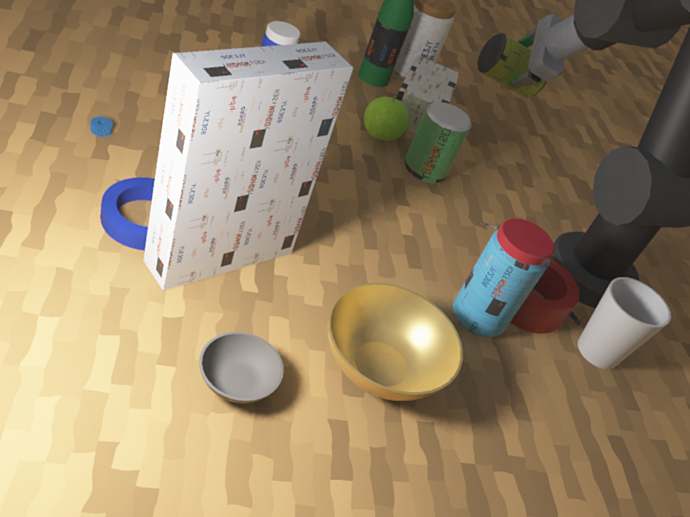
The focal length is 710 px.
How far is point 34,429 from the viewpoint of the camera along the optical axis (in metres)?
0.655

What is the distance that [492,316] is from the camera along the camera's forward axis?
88.5cm

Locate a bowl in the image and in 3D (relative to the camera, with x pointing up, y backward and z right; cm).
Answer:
(241,367), at (-11.8, -76.7, -11.2)

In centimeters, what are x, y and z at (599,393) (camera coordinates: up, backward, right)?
(-17.2, -90.5, 32.4)

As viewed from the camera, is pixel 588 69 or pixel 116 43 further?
pixel 588 69

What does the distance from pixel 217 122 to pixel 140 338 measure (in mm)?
250

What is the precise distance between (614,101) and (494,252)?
92.8 centimetres

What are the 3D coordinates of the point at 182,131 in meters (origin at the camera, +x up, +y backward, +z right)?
(0.123, -0.684, -0.157)

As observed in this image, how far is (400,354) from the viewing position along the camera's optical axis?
0.848 m

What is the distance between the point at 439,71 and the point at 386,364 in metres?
0.664

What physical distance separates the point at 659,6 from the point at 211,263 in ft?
2.181

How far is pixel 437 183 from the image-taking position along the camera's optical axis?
1143mm

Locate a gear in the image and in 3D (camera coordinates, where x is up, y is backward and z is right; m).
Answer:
[101, 127], at (0.181, -0.976, -0.335)

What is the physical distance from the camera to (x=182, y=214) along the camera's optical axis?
0.745 m

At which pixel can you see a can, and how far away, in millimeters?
[507, 63], 1210 millimeters

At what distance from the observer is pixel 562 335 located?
0.965 metres

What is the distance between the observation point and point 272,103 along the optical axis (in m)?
0.709

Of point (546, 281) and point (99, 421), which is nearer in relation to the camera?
point (99, 421)

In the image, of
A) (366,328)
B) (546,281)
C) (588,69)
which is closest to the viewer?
(366,328)

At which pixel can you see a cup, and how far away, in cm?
[617, 327], 88.5 cm

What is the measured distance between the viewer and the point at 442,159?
1.101 m
